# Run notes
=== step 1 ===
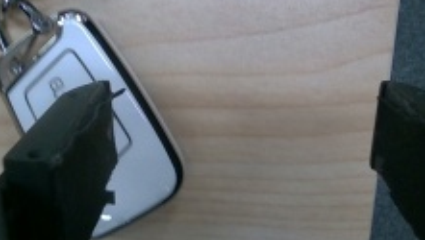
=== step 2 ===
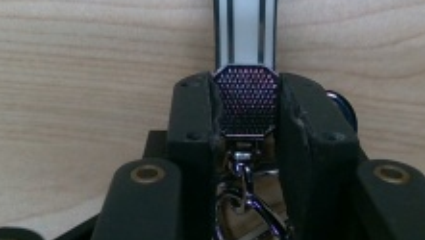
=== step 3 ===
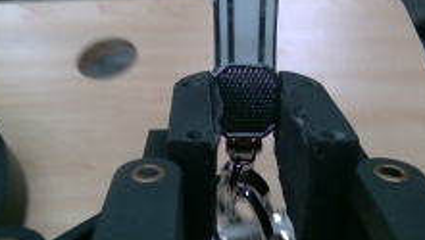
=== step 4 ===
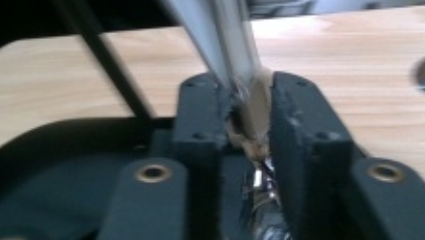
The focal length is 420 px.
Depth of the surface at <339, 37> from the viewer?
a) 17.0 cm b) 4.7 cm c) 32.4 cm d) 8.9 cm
c)
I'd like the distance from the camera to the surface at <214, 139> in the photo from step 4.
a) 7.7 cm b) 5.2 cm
a)
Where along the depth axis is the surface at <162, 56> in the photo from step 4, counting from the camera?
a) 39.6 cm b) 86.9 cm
a)
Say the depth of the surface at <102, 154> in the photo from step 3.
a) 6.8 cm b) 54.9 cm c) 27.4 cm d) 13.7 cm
c)
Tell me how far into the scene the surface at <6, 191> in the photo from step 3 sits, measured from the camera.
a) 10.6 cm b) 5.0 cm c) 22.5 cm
c)
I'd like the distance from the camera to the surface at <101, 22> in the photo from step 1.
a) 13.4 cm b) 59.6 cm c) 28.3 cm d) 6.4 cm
a)
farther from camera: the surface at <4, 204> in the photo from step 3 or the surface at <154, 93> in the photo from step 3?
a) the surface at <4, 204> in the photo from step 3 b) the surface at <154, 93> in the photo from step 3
b)
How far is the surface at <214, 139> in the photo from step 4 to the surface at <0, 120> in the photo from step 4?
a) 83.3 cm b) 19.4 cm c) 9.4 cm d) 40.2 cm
d)
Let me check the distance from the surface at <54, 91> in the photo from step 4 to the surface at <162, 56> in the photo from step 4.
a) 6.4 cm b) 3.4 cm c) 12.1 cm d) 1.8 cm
c)
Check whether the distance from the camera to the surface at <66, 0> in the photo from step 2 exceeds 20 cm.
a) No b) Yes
a)
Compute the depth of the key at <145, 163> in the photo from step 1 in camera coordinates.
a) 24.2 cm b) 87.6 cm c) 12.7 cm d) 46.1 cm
c)
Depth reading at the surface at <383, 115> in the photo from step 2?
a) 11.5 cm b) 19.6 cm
a)
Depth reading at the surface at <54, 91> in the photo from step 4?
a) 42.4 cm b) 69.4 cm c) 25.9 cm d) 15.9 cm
a)
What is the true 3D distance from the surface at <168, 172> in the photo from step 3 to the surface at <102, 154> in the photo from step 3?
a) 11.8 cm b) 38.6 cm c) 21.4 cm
c)
